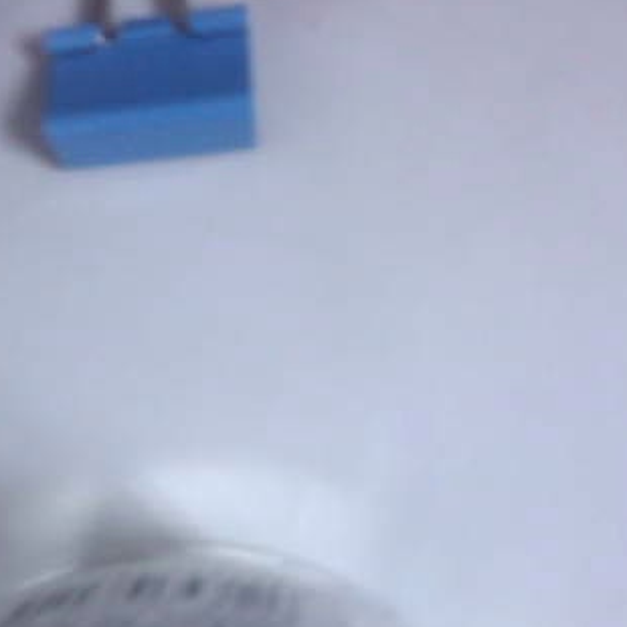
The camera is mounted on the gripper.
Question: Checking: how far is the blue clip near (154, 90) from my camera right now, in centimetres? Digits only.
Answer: 11.1

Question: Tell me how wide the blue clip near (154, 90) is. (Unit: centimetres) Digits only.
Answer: 1.6

